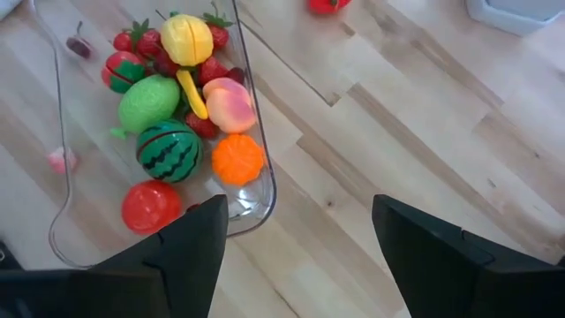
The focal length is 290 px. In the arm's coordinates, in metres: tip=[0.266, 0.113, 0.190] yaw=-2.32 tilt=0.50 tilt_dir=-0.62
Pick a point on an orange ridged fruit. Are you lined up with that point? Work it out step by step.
Orange ridged fruit: pixel (238, 155)
Where the gripper would land: (305, 200)
Offset right in the picture ≈ -0.064 m
Offset up in the picture ≈ 0.044 m
Picture right, in the arm's axes = (cos(yaw), sin(yaw)) = (cos(-2.32), sin(-2.32)) = (-0.681, -0.732)
Picture up, in the arm's axes = (-sin(yaw), cos(yaw)) = (0.732, -0.681)
Move = offset right · picture right + offset up · picture up = -0.064 · (-0.681, -0.732) + 0.044 · (0.732, -0.681) = (0.076, 0.017) m
Target = tip + move = (0.266, 0.113) + (0.076, 0.017) = (0.342, 0.130) m
Length of the move = √(0.076² + 0.017²) = 0.078 m
Lined up (within 0.02 m)? 0.078 ≥ 0.02, so no
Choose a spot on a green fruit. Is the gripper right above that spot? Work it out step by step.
Green fruit: pixel (150, 101)
Where the gripper would land: (305, 200)
Offset right in the picture ≈ -0.151 m
Offset up in the picture ≈ 0.097 m
Picture right, in the arm's axes = (cos(yaw), sin(yaw)) = (cos(-2.32), sin(-2.32)) = (-0.681, -0.732)
Picture up, in the arm's axes = (-sin(yaw), cos(yaw)) = (0.732, -0.681)
Move = offset right · picture right + offset up · picture up = -0.151 · (-0.681, -0.732) + 0.097 · (0.732, -0.681) = (0.174, 0.044) m
Target = tip + move = (0.266, 0.113) + (0.174, 0.044) = (0.440, 0.157) m
Length of the move = √(0.174² + 0.044²) = 0.179 m
Lined up (within 0.02 m)? 0.179 ≥ 0.02, so no
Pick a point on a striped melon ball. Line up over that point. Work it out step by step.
Striped melon ball: pixel (169, 151)
Where the gripper would land: (305, 200)
Offset right in the picture ≈ -0.122 m
Offset up in the picture ≈ 0.044 m
Picture right, in the arm's axes = (cos(yaw), sin(yaw)) = (cos(-2.32), sin(-2.32)) = (-0.681, -0.732)
Picture up, in the arm's axes = (-sin(yaw), cos(yaw)) = (0.732, -0.681)
Move = offset right · picture right + offset up · picture up = -0.122 · (-0.681, -0.732) + 0.044 · (0.732, -0.681) = (0.115, 0.059) m
Target = tip + move = (0.266, 0.113) + (0.115, 0.059) = (0.381, 0.172) m
Length of the move = √(0.115² + 0.059²) = 0.129 m
Lined up already (within 0.02 m)? 0.129 ≥ 0.02, so no
